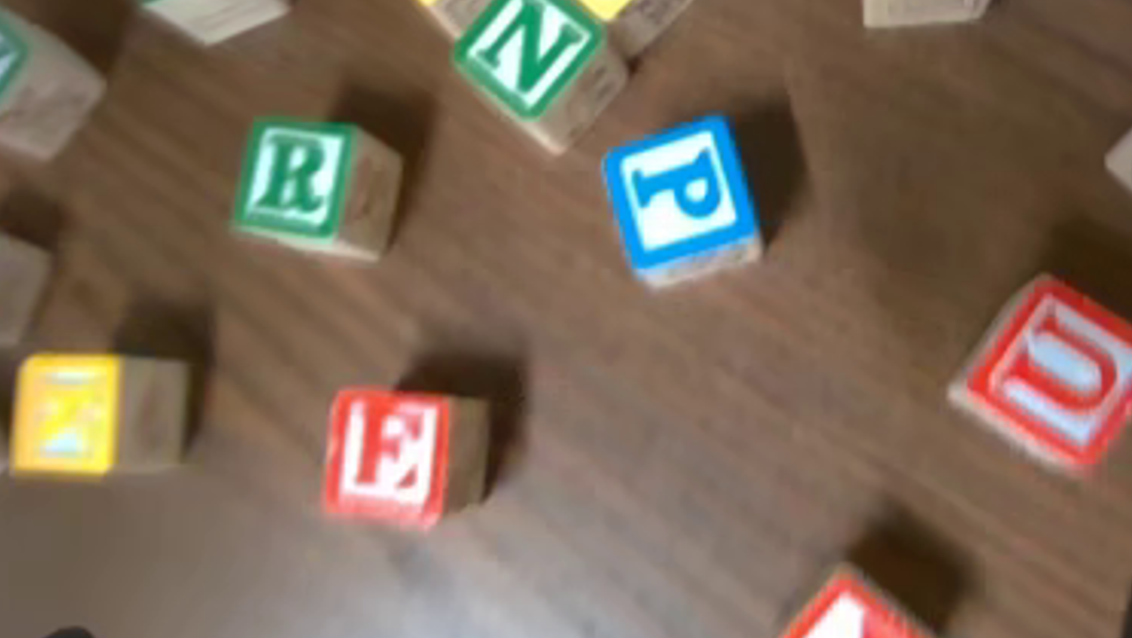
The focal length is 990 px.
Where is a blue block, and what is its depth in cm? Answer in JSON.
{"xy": [688, 218], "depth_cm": 22.6}
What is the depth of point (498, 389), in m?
0.26
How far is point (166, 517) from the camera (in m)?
0.28
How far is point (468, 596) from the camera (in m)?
0.26
